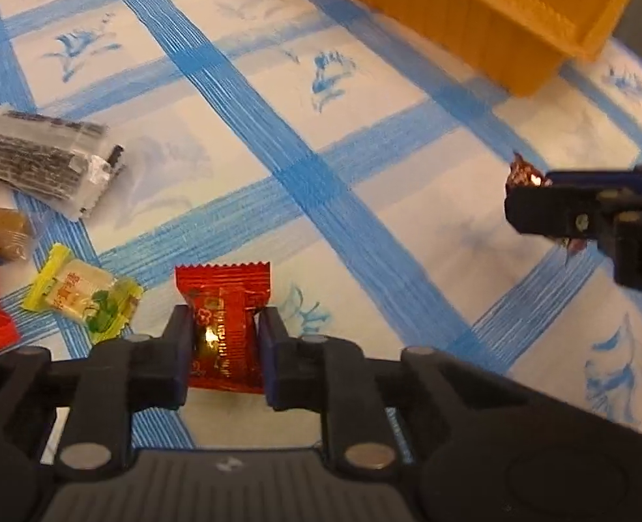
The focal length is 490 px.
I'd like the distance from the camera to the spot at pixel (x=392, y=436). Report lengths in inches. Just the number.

3

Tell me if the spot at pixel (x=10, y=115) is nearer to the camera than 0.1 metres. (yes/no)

No.

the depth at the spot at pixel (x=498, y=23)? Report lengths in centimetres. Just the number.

24

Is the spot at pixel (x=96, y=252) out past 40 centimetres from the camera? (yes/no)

No.

